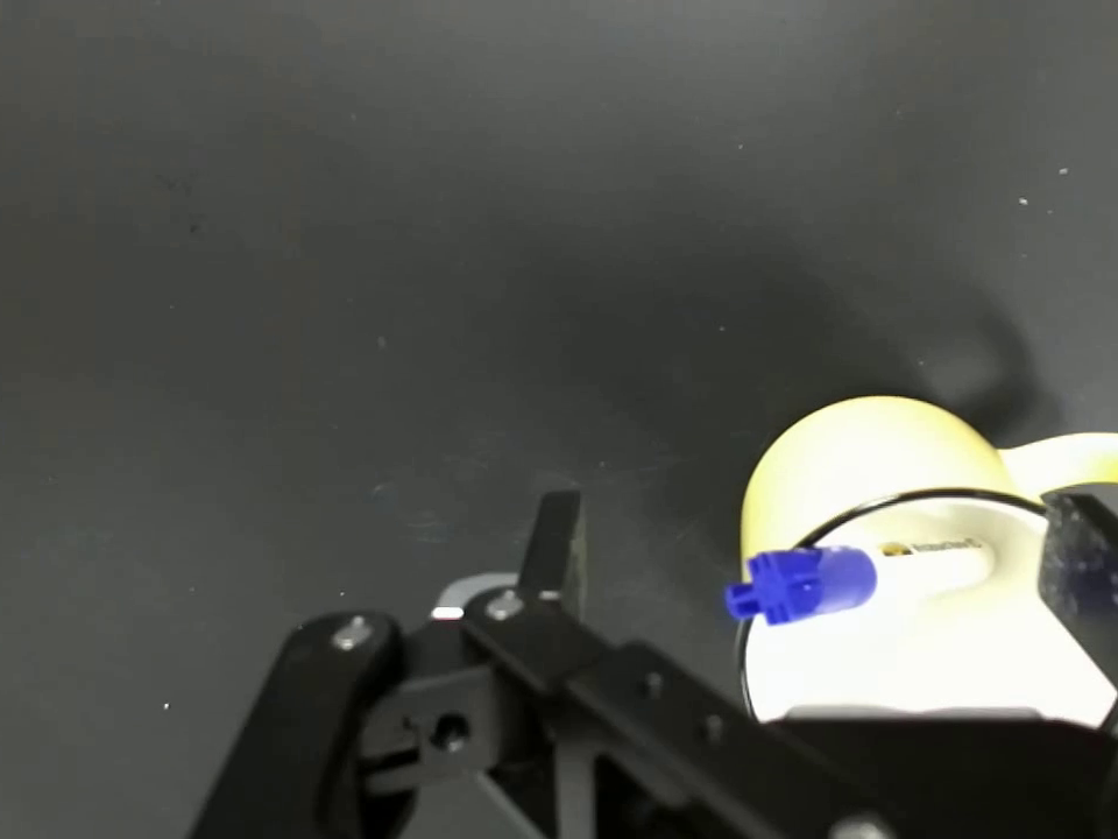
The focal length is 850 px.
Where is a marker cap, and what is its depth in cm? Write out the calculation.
Pixel: (823, 580)
Edges: (798, 549), (804, 618)
Apparent size = √((804 − 798)² + (618 − 549)²) = 69 px
Actual size ≈ 1.4 cm
Depth = focal length × actual size ÷ apparent size = 850 × 1.4 ÷ 69 = 17.2 cm
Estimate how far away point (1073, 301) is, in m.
0.259
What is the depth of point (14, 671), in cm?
33.0
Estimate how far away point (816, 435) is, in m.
0.255
